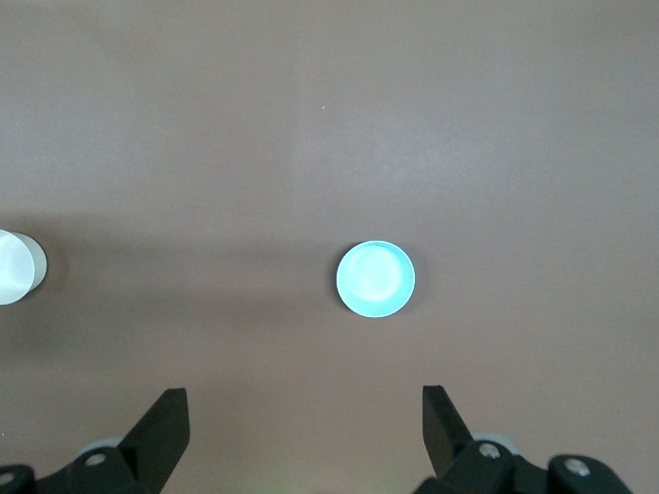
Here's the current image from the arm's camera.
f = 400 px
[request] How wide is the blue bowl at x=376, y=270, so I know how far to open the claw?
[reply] About 4.8 in.
